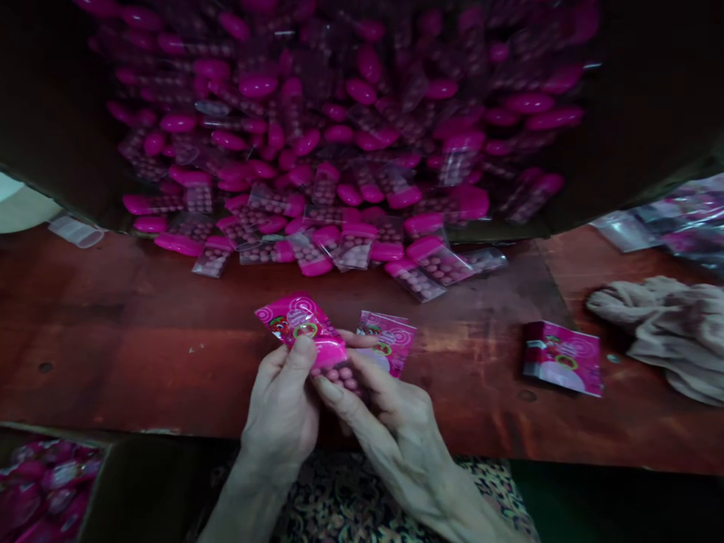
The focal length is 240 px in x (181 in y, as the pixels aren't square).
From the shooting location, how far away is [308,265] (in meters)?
0.27

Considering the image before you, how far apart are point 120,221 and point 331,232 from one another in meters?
0.27

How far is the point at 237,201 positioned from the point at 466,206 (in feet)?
0.86

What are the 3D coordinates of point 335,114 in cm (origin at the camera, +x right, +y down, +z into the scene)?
(-3.1, -24.2, 27.5)

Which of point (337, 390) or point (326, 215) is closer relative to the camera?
point (337, 390)

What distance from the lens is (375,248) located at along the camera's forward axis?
290 mm

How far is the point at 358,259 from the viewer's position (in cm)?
26.5

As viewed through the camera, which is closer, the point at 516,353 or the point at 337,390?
the point at 337,390

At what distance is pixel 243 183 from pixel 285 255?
0.443 feet

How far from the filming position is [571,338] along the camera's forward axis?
0.29 meters

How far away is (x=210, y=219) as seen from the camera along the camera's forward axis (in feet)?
0.88

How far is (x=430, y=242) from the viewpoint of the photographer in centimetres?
28.6

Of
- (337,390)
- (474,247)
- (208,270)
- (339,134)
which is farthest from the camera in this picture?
(474,247)

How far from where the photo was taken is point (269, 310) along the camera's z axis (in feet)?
0.59

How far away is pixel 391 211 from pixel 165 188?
0.31 m

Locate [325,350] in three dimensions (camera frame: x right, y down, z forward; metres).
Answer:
(-0.028, 0.079, 0.180)

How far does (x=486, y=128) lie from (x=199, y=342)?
47.0 centimetres

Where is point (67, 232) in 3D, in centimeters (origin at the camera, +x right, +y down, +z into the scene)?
(-39.4, -7.1, 22.8)

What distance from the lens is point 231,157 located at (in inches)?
10.50

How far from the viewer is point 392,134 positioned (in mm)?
287

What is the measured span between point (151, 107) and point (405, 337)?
17.27 inches

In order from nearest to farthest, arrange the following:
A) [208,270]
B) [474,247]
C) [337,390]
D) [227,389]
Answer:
[337,390]
[227,389]
[208,270]
[474,247]
